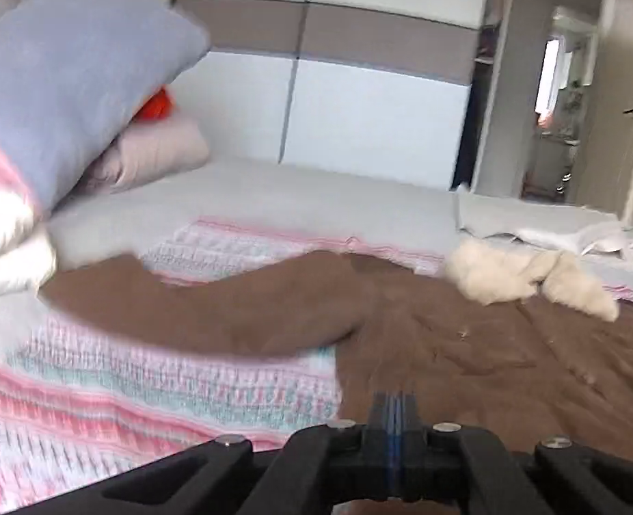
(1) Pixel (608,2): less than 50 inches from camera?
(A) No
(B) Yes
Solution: (A)
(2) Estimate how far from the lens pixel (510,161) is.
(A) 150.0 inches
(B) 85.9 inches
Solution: (A)
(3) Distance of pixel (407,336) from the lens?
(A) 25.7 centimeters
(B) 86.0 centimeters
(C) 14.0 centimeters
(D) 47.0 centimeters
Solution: (D)
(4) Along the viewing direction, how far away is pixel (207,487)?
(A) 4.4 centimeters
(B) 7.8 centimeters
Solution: (B)
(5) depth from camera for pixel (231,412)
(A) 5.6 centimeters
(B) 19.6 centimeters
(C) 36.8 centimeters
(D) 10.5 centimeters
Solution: (C)
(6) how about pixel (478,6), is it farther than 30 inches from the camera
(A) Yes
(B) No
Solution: (A)
